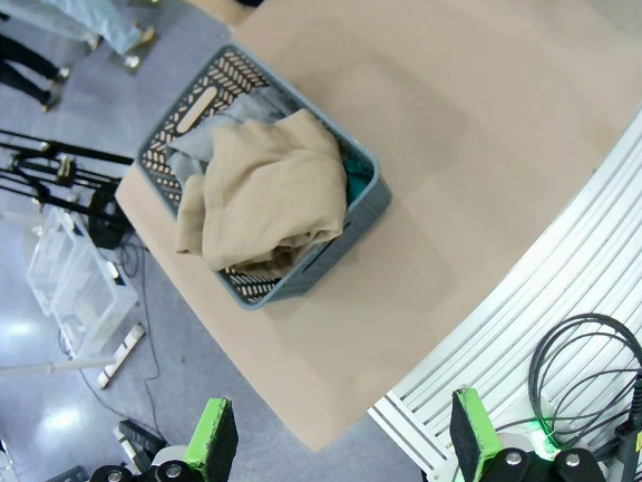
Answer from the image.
Prompt: what depth is the spot at pixel <450, 150> at
A rough figure will do.
Response: 50 centimetres.

Prompt: Camera-to-spot at pixel <77, 343> range? A rough figure will do.
Response: 151 centimetres.

Prompt: Let me know the depth of the spot at pixel <144, 7>. A rough figure will do.
Response: 206 centimetres.

Prompt: Tell me which of the spot at pixel <144, 412> and the spot at pixel <545, 84> is more distant from the lens.
Response: The spot at pixel <144, 412>.

Prompt: i need the depth for the spot at pixel <331, 456>
A rough figure will do.
Response: 117 centimetres.

Prompt: Let me know whether the spot at pixel <156, 366> is farther from the camera than 200 centimetres. Answer yes or no.
Response: No.

